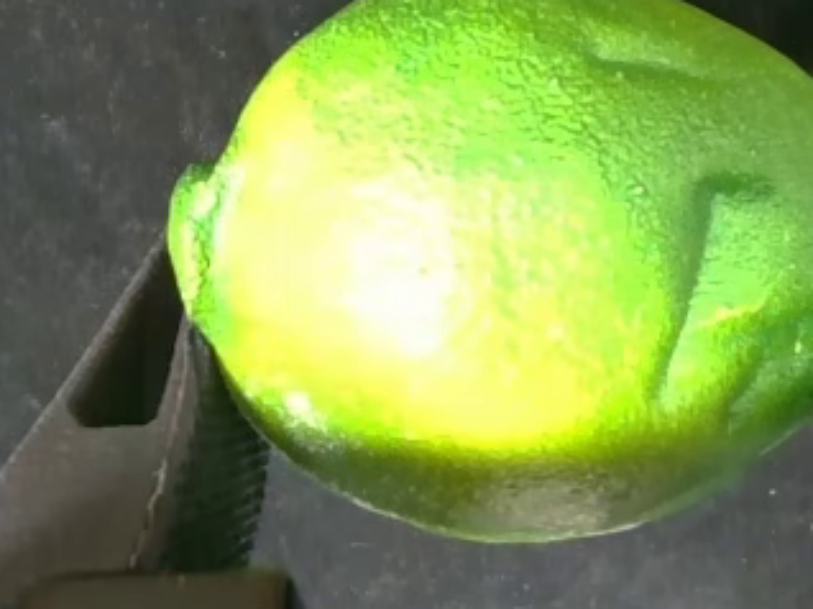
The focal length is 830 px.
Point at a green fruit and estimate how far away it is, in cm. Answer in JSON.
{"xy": [527, 226], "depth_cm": 6.7}
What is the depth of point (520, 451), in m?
0.07
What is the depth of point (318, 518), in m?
0.15
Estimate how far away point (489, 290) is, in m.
0.07
